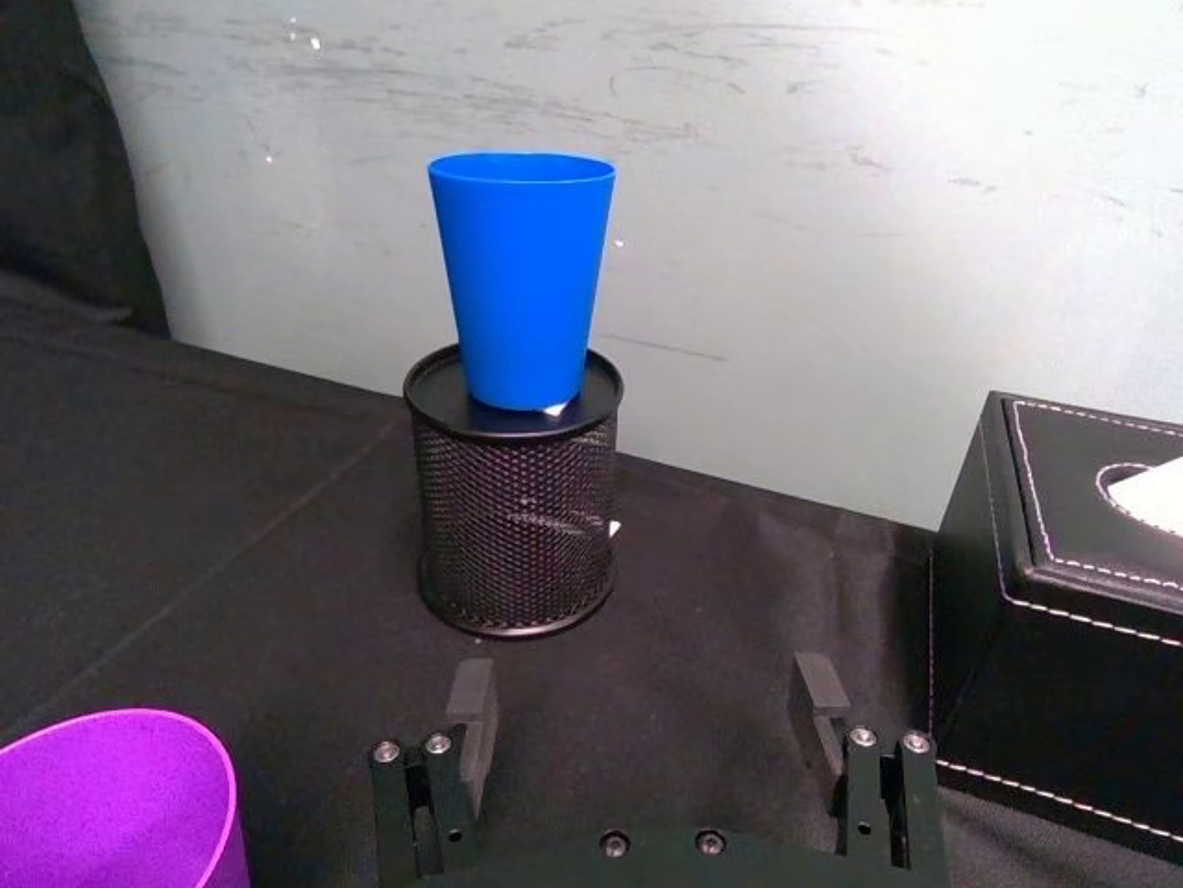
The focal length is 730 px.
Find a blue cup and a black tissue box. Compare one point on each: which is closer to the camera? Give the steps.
Blue cup: at (524, 278), depth ≈ 23.3 cm
Black tissue box: at (1074, 609), depth ≈ 20.0 cm
Depths: 20.0 < 23.3
Closer to the camera: black tissue box
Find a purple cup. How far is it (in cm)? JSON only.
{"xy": [111, 807], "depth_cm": 16.9}
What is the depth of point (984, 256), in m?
0.527
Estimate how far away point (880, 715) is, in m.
0.273
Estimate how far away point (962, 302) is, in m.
0.549
